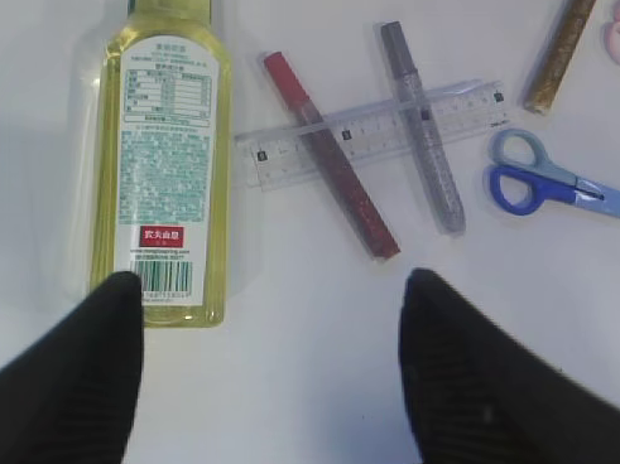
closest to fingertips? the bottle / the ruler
The bottle.

